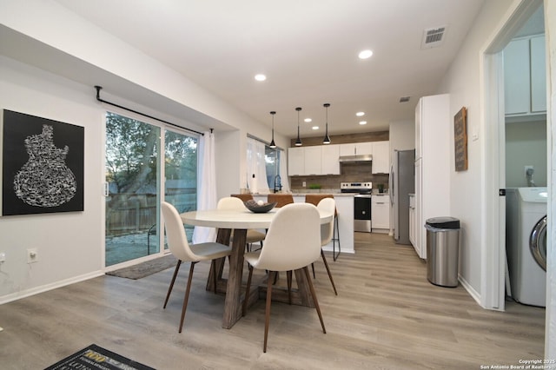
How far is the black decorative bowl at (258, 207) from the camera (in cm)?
215.2
